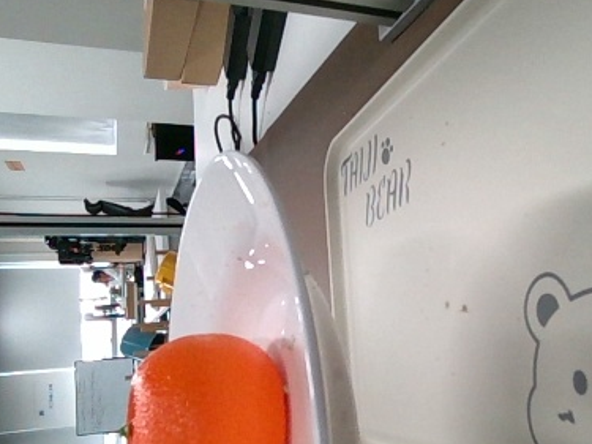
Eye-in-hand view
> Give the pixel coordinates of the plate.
(258,282)
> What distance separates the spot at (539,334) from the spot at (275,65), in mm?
599 millimetres
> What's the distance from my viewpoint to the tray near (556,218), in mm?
272 millimetres
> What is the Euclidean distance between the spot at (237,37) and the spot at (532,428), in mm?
762 millimetres
